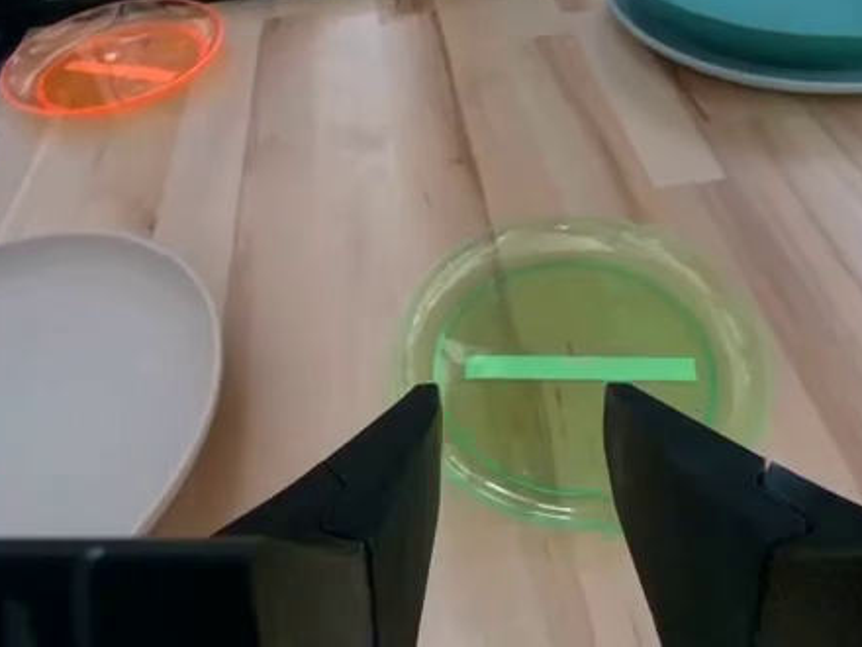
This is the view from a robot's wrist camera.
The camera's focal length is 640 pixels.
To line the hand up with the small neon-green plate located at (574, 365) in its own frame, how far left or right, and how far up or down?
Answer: Right 3.3 cm, down 6.7 cm.
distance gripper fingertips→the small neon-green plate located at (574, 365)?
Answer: About 16.8 cm.
